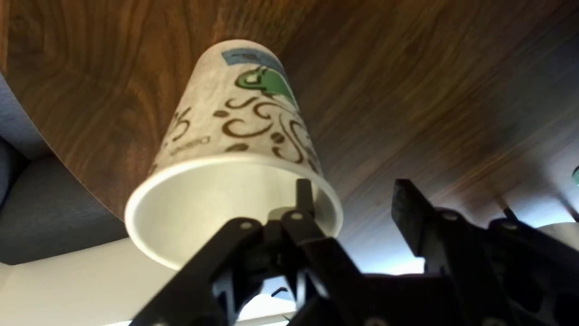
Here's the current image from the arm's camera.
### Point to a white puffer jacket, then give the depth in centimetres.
I can't spot any white puffer jacket.

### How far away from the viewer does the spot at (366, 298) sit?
I'd say 7.5 cm.

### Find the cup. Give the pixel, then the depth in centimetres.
(239, 117), 12.8 cm

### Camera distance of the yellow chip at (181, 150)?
I can't answer that: there isn't a yellow chip in the photo.

